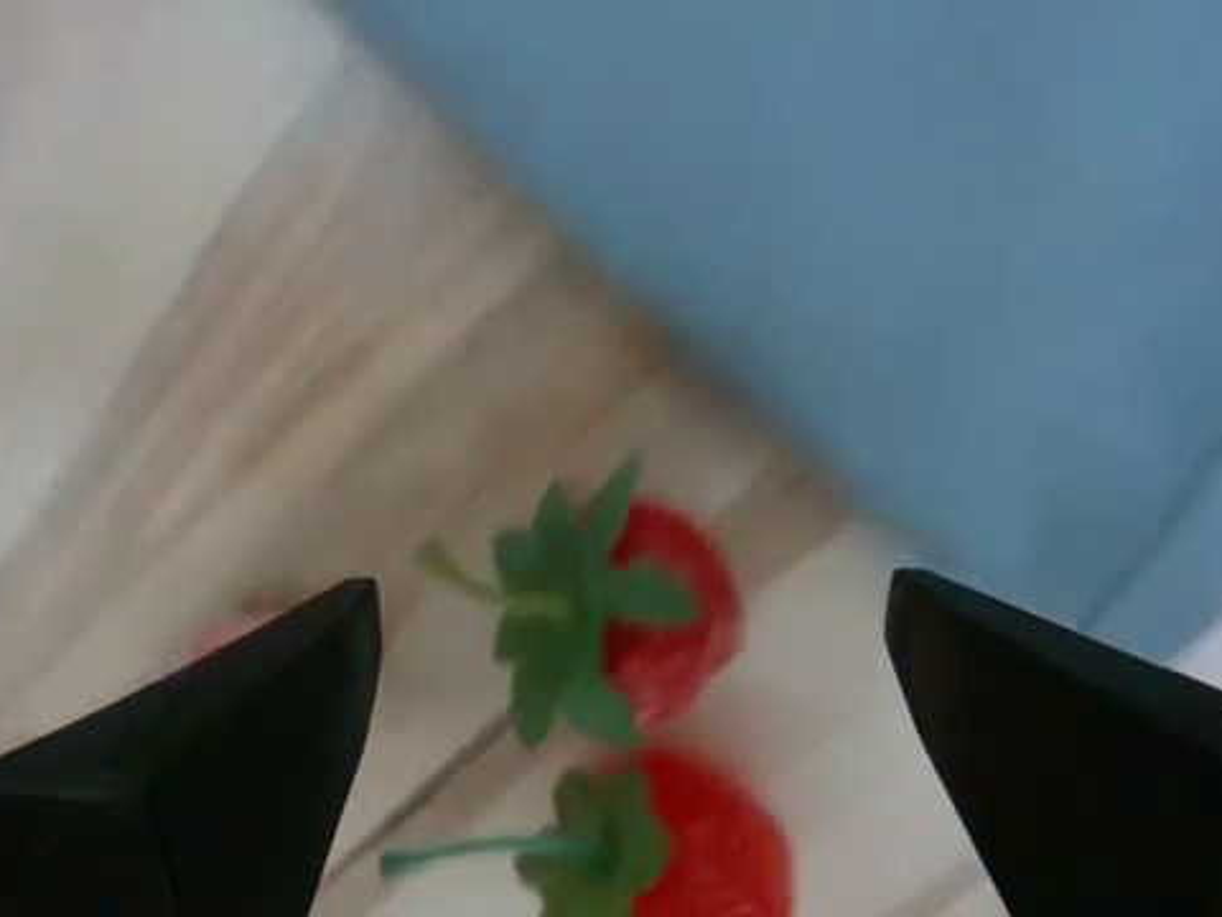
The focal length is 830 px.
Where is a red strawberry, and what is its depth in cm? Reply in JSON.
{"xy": [617, 599], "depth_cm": 12.8}
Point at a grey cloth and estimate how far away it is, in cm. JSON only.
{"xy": [981, 215], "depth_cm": 11.0}
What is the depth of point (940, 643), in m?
0.094
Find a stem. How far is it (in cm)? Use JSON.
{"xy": [543, 844], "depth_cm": 14.6}
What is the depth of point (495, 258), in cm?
12.0
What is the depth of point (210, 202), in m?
0.117
